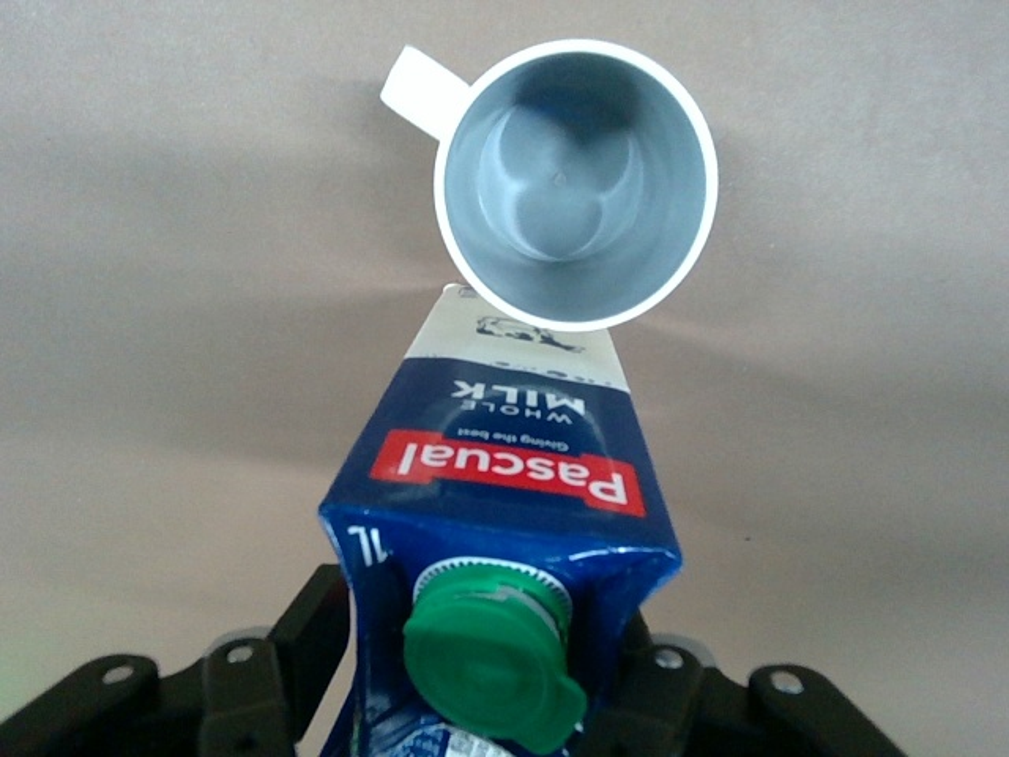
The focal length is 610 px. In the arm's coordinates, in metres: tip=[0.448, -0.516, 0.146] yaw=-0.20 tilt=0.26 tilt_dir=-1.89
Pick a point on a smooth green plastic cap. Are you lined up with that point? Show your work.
Smooth green plastic cap: pixel (484, 631)
Going straight down, the gripper lands at: (471, 616)
Gap right in the picture ≈ 0.007 m
Gap up in the picture ≈ 0.035 m, after correcting for the viewing angle (in raw pixels, the point is below the landing spot)
Picture right, in the arm's axes = (cos(yaw), sin(yaw)) = (cos(-0.20), sin(-0.20)) = (0.980, -0.199)
Picture up, in the arm's axes = (-sin(yaw), cos(yaw)) = (0.199, 0.980)
Move = gap right × picture right + gap up × picture up = 0.007 × (0.980, -0.199) + 0.035 × (0.199, 0.980) = (0.014, 0.033) m
Goal = tip + move = (0.448, -0.516) + (0.014, 0.033) = (0.462, -0.483) m
Distance to move = √(0.014² + 0.033²) = 0.036 m
Lined up (within 0.02 m)? 0.036 ≥ 0.02, so no
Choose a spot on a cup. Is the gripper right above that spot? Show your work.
Cup: pixel (576, 172)
Going straight down, the gripper lands at: (471, 616)
Gap right in the picture ≈ 0.037 m
Gap up in the picture ≈ 0.111 m
Picture right, in the arm's axes = (cos(yaw), sin(yaw)) = (cos(-0.20), sin(-0.20)) = (0.980, -0.199)
Picture up, in the arm's axes = (-sin(yaw), cos(yaw)) = (0.199, 0.980)
Move = gap right × picture right + gap up × picture up = 0.037 × (0.980, -0.199) + 0.111 × (0.199, 0.980) = (0.058, 0.101) m
Goal = tip + move = (0.448, -0.516) + (0.058, 0.101) = (0.506, -0.415) m
Distance to move = √(0.058² + 0.101²) = 0.116 m
Lined up (within 0.02 m)? 0.116 ≥ 0.02, so no
